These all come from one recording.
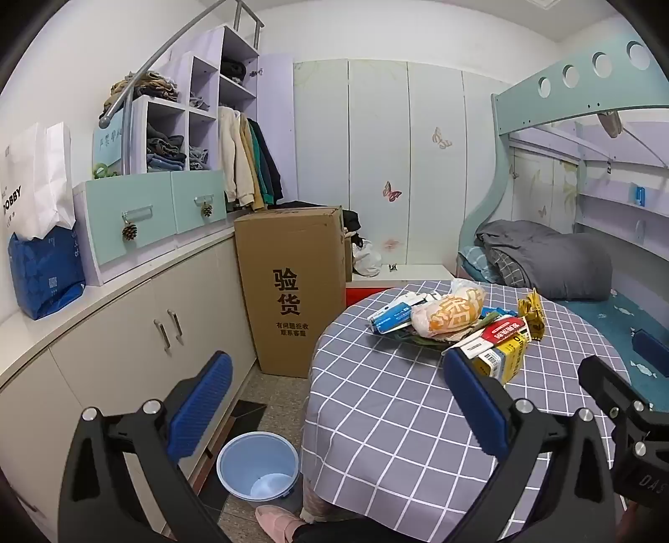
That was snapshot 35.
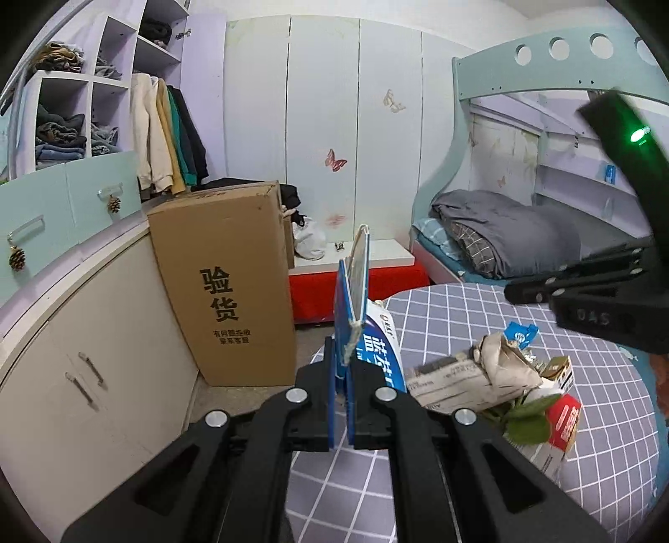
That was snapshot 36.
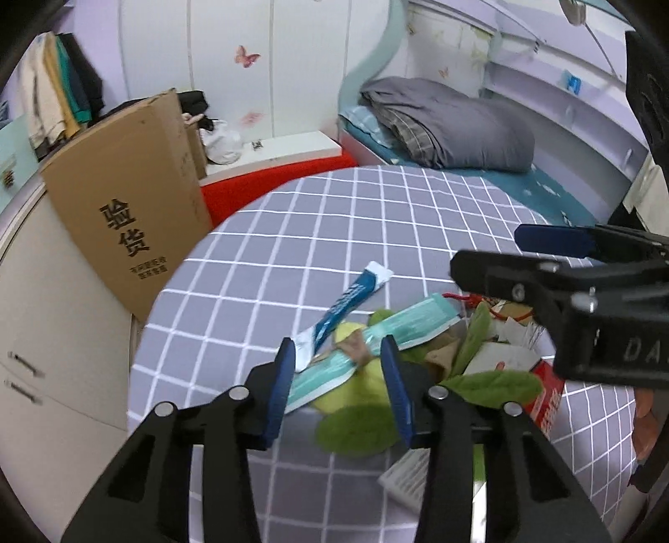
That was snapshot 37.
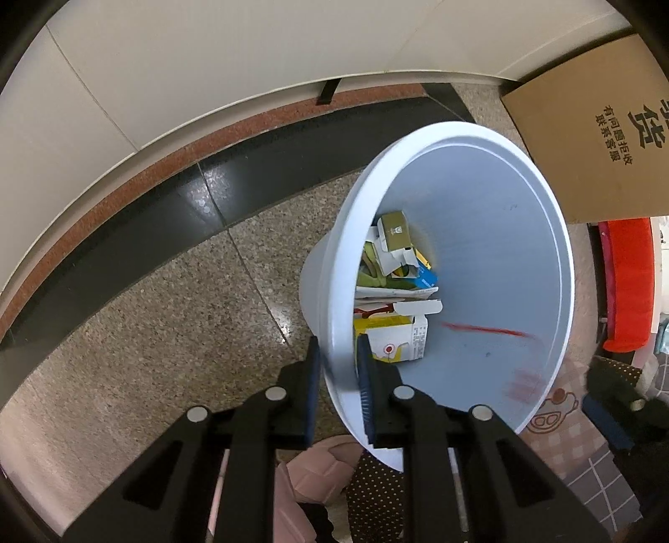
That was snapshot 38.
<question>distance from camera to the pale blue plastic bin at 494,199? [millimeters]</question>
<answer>208 mm</answer>
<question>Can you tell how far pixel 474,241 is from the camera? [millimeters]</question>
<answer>275 mm</answer>
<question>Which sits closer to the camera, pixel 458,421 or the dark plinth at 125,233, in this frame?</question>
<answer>Pixel 458,421</answer>
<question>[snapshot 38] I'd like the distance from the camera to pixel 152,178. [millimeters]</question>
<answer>279 mm</answer>
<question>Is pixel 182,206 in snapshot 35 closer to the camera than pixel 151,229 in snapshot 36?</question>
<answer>No</answer>
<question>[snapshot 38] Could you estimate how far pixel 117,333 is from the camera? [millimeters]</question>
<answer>281 mm</answer>
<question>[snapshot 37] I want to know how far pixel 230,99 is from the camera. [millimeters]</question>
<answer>974 mm</answer>
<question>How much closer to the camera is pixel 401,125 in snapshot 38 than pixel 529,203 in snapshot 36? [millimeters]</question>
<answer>1187 mm</answer>
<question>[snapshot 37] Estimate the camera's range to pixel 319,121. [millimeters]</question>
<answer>1261 mm</answer>
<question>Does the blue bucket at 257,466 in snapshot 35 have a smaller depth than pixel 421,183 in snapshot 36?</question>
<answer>Yes</answer>
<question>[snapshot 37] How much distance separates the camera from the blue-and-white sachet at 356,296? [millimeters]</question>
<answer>187 mm</answer>
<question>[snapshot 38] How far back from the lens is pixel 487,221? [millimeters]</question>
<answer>238 mm</answer>
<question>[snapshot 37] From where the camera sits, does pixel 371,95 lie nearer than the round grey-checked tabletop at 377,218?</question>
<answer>No</answer>
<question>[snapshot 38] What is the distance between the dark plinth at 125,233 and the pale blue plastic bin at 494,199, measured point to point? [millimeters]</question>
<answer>473 mm</answer>
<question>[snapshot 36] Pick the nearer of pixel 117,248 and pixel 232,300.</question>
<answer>Pixel 117,248</answer>
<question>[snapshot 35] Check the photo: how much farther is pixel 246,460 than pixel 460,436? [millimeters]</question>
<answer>455 mm</answer>
